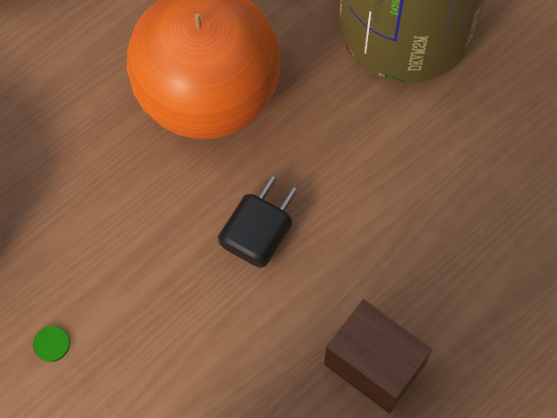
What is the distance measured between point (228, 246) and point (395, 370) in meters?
0.11

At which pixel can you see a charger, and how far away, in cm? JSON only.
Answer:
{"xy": [257, 227], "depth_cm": 59.5}

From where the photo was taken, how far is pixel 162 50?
573mm

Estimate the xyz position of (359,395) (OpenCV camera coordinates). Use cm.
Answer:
(4.0, 9.2, 57.9)

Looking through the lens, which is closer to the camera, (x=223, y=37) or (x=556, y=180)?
(x=223, y=37)

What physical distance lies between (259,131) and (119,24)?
10.3cm

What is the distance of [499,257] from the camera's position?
1.984 ft

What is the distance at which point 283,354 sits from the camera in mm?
587

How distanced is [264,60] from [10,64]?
0.512 feet

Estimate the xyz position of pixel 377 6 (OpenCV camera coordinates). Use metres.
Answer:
(0.049, -0.100, 0.576)

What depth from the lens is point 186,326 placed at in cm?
59.3

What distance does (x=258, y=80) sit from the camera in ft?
1.91

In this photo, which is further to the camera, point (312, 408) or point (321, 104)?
point (321, 104)

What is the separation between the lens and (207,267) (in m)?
0.60

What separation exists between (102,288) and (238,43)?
0.14 meters

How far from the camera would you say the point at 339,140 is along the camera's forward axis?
63.0cm

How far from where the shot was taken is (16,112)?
2.092ft
